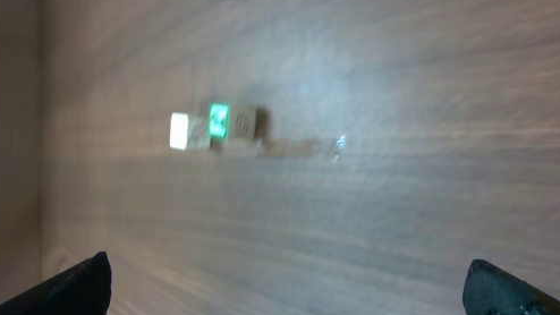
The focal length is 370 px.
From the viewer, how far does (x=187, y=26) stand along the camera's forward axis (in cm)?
40.2

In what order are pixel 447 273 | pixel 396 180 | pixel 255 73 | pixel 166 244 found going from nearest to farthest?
pixel 447 273
pixel 396 180
pixel 255 73
pixel 166 244

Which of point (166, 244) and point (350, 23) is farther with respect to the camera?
point (166, 244)

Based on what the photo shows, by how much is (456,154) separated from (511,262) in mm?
63

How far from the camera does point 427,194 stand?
222mm

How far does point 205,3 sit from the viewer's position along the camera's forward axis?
1.238 ft

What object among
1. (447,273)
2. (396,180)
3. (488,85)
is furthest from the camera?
(396,180)

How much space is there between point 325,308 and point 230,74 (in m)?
0.222

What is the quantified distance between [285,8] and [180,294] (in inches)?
12.83

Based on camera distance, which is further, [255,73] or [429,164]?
[255,73]

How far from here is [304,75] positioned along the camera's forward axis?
0.941 feet

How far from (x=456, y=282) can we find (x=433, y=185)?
2.24 inches

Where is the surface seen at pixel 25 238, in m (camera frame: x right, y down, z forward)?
(-0.565, 0.179, 0.831)

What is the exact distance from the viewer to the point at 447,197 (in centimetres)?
21.4

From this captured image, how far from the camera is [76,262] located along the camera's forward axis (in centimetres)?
66.9

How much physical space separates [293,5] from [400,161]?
0.509 feet

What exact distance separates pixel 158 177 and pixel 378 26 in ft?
1.057

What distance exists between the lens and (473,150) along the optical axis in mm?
203

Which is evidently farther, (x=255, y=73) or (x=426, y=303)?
(x=255, y=73)

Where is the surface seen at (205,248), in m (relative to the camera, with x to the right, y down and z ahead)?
(-0.077, 0.094, 0.387)

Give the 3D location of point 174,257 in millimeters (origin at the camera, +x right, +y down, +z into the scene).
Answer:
(-122, 115, 432)

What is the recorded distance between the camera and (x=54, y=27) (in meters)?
0.751

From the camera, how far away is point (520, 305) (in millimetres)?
73
